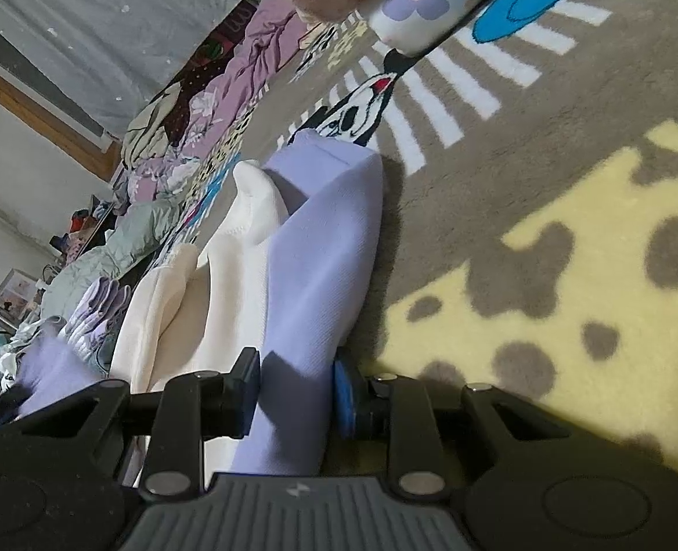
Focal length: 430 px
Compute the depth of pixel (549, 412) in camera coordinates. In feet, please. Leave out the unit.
0.3
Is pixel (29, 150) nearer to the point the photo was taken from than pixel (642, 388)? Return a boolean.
false
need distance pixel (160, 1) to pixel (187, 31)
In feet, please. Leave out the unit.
0.5
